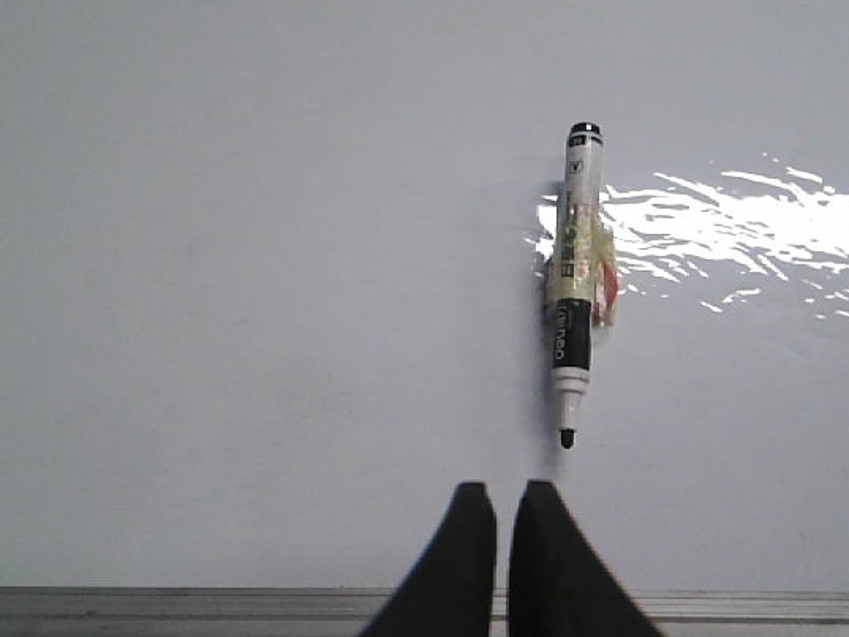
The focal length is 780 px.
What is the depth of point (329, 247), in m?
0.34
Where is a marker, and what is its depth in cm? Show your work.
Location: (585, 146)
Opposite edges: (564, 446), (582, 122)
Size in the image = sqrt((582 - 564)^2 + (446 - 122)^2) = 324 px
Actual size ≈ 13.5 cm
Depth = focal length * actual size / size in the image = 780 * 13.5 / 324 = 32.5 cm
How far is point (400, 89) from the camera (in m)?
0.37
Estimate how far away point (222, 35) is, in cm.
37.1
